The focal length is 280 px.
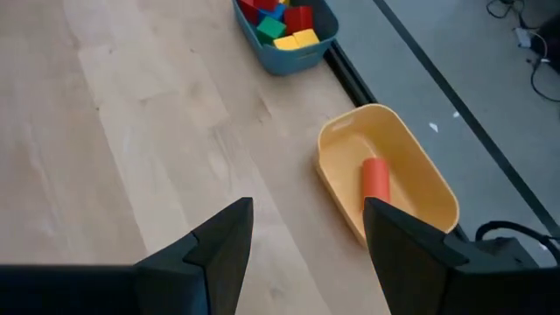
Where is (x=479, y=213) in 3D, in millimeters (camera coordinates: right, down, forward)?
(866, 242, 1247)

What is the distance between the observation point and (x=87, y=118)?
0.323 meters

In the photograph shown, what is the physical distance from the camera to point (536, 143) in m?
1.445

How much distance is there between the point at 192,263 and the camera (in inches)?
2.33

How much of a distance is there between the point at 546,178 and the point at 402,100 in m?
0.785

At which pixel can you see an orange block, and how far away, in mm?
[375,178], 322 mm

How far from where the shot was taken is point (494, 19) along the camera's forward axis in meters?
1.754

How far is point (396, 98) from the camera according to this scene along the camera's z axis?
1.418 metres

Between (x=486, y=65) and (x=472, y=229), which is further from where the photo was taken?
(x=486, y=65)

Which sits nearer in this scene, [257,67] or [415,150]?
[415,150]

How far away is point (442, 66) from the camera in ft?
5.076

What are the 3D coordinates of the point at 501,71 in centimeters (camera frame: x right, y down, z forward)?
(124.0, -49.2, 159.8)

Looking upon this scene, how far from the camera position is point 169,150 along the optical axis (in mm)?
325

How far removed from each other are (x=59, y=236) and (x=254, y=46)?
0.996 feet

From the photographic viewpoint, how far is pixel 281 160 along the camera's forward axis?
34.1cm

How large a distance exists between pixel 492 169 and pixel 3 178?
1663mm

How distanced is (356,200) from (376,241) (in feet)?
0.810

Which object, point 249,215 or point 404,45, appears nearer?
point 249,215
